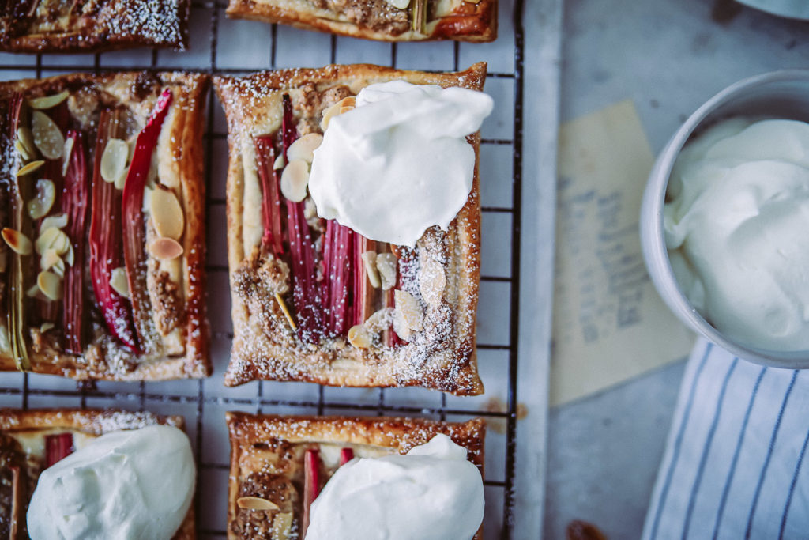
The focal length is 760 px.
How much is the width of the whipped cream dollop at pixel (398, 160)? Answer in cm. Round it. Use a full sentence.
The breadth of the whipped cream dollop at pixel (398, 160) is about 7 cm.
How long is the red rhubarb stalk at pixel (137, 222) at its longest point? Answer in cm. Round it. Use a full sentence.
Physically, the red rhubarb stalk at pixel (137, 222) is about 10 cm in length.
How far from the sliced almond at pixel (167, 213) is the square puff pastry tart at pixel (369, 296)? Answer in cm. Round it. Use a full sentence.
A string stretched from the square puff pastry tart at pixel (369, 296) to the sliced almond at pixel (167, 213) would measure 8 cm.
